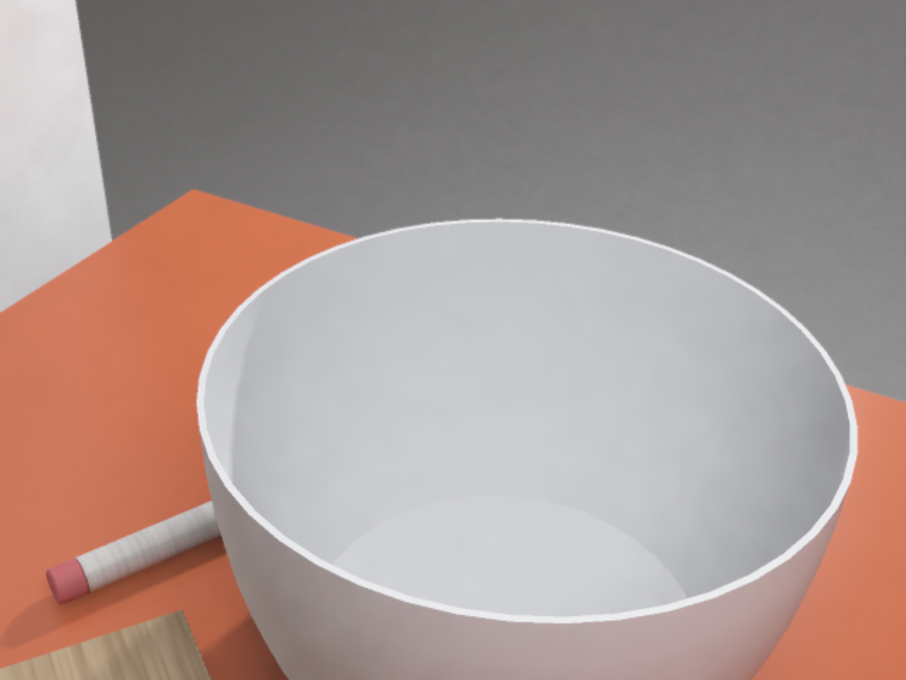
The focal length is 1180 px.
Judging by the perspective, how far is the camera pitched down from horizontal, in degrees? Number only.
35
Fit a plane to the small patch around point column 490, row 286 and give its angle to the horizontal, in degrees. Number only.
86
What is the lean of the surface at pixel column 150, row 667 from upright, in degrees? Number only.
90
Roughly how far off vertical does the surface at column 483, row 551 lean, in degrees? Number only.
90
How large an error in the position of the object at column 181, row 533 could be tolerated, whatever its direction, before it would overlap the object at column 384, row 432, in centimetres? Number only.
3
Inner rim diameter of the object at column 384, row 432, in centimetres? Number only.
25
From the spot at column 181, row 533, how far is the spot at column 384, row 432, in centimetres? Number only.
11
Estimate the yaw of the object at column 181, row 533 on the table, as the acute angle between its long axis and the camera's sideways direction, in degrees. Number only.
36
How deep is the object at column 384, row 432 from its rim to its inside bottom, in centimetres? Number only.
15
